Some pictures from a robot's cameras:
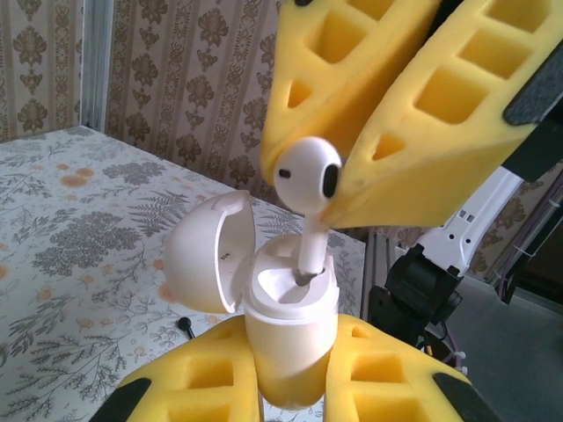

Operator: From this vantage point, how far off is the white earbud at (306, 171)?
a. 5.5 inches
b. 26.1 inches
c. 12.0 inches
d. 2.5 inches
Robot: d
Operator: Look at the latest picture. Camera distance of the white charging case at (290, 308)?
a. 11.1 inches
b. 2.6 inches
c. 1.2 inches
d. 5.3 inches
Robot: b
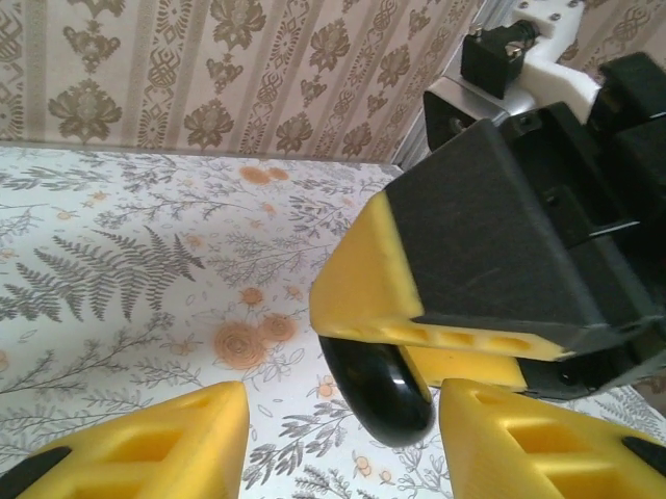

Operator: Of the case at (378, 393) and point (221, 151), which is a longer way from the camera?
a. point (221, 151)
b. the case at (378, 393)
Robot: a
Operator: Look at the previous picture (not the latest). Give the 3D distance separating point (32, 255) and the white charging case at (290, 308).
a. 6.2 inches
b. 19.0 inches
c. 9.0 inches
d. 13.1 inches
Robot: b
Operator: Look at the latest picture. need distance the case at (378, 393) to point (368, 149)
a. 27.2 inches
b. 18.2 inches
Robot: a
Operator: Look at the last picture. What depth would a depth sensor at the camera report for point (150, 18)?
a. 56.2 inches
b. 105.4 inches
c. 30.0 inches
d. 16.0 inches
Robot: d
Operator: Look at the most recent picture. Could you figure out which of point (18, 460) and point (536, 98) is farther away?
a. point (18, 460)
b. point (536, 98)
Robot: a
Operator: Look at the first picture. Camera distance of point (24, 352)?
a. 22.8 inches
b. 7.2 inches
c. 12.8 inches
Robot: c
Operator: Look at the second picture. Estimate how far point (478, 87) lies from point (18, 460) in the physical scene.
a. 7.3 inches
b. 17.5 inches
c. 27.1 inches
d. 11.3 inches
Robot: d
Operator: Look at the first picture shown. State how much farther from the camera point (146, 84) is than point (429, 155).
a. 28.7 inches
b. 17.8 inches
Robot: a
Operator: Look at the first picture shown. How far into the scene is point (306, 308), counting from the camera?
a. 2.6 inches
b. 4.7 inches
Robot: a
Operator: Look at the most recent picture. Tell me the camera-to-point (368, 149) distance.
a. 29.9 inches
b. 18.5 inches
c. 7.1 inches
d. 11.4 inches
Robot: a
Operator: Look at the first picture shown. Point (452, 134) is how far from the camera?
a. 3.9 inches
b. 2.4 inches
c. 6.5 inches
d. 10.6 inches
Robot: b
